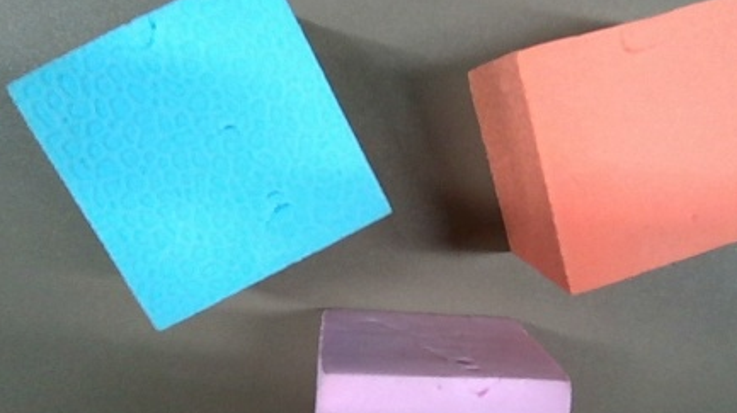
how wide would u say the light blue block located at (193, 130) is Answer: 58 mm
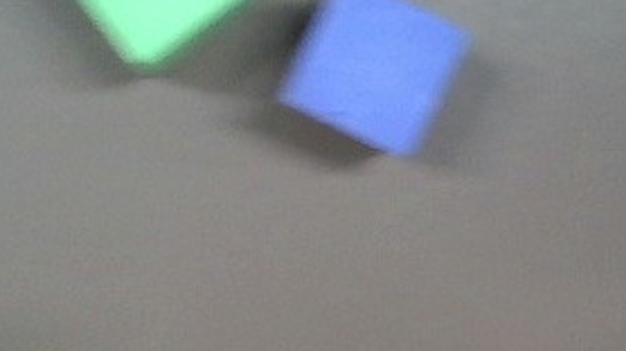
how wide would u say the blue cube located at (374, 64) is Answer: 63 mm
